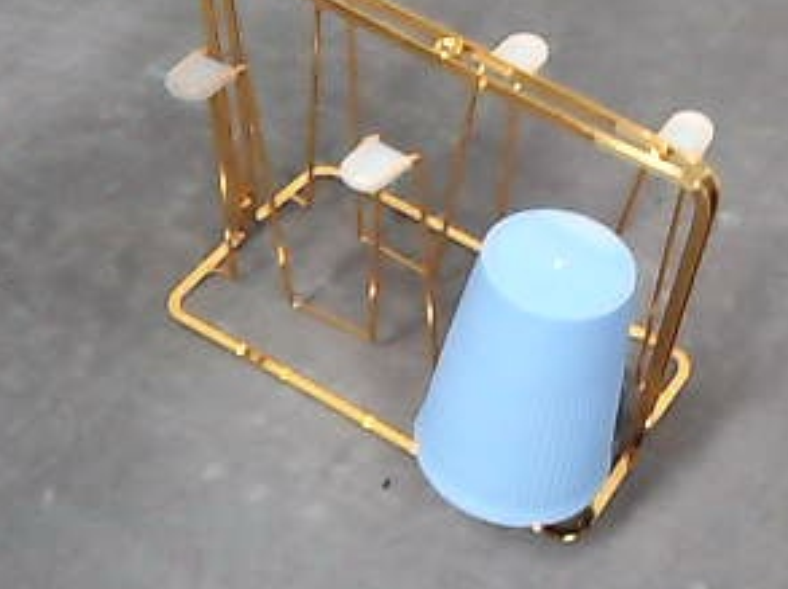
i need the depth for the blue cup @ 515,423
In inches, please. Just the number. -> 16.6
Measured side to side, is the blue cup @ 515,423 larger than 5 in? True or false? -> false
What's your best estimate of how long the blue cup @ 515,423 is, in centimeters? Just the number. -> 11.8
